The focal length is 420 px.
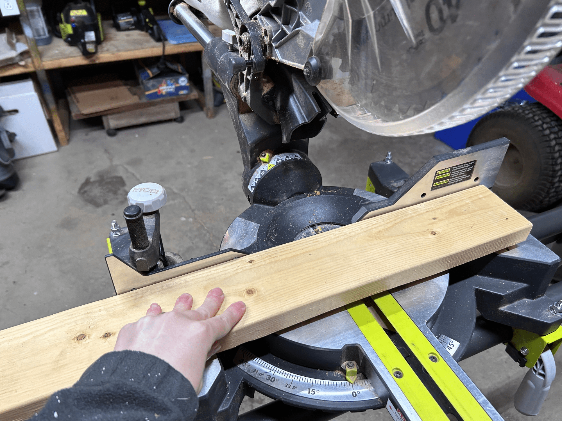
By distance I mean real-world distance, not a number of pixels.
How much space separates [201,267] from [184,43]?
2.32 metres

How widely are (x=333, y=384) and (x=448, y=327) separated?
0.92 feet

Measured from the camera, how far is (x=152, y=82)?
9.20 ft

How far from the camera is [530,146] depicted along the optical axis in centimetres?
203

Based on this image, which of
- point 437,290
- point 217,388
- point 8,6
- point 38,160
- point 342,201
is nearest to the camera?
point 217,388

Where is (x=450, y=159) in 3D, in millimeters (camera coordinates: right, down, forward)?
(383, -114, 946)

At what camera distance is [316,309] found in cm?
78

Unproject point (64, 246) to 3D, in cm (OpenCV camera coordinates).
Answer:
(-114, 19, 224)

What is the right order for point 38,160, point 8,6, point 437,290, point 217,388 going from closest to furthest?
point 217,388, point 437,290, point 8,6, point 38,160

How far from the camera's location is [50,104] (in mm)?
2689

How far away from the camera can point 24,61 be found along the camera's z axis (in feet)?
8.02

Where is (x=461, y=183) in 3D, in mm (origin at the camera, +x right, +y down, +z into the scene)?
(441, -67, 1025)

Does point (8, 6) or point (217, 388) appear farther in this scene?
point (8, 6)

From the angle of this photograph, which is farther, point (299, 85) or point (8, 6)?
point (8, 6)

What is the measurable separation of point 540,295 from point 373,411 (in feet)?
3.31

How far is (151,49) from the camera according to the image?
268 centimetres

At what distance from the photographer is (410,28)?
549mm

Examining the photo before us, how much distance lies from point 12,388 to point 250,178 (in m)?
0.68

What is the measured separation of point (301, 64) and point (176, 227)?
1720mm

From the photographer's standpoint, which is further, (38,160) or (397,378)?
(38,160)

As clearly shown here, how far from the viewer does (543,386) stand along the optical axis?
97 centimetres

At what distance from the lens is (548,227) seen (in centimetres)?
120

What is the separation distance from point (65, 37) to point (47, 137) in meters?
0.64
